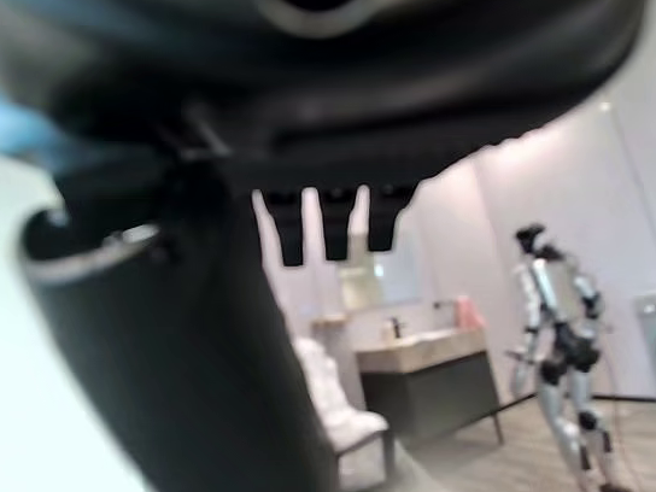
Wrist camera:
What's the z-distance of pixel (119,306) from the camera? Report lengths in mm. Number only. 82
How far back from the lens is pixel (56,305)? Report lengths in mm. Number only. 84
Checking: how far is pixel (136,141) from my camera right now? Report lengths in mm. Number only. 64
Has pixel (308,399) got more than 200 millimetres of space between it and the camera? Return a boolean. false
